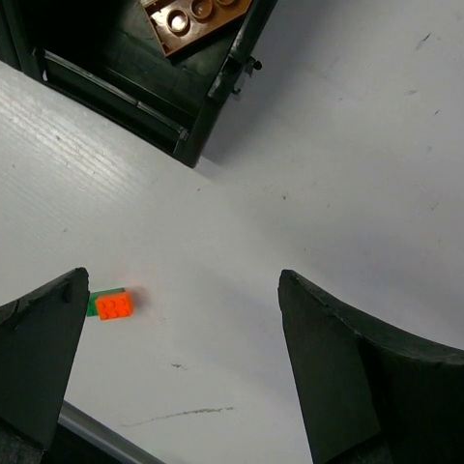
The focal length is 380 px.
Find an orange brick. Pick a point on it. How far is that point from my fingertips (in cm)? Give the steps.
Where the fingertips would meet: pixel (181, 277), depth ≈ 14.9 cm
Orange brick: pixel (114, 305), depth ≈ 27.5 cm
Forward = object depth − fingertip depth = 27.5 − 14.9 = 12.6 cm
Right of the fingertips ≈ -5.3 cm
Down from the fingertips ≈ 3.6 cm
Distance = √(forward² + right² + down²) = √(12.6² + (-5.3)² + 3.6²) = 14.1 cm
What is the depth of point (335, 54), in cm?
23.2
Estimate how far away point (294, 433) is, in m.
0.304
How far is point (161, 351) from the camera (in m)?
0.301
